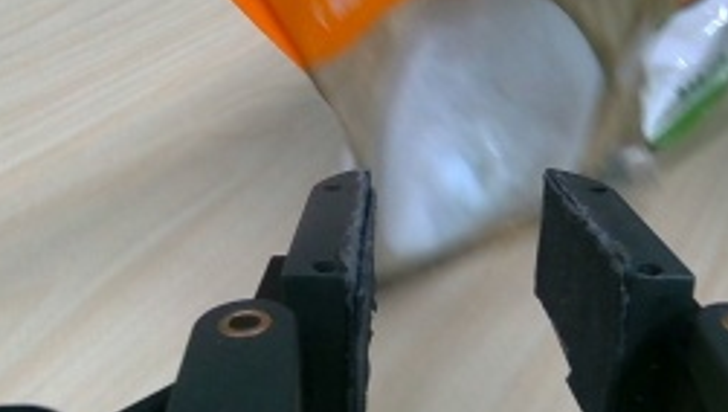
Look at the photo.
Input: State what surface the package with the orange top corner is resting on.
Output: The package is on a light wood-grain surface.
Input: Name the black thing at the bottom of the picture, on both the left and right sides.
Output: A robot gripper's jaws
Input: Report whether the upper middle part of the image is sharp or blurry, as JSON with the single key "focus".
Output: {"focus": "blurry"}
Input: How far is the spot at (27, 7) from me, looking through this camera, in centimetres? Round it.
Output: 30 cm
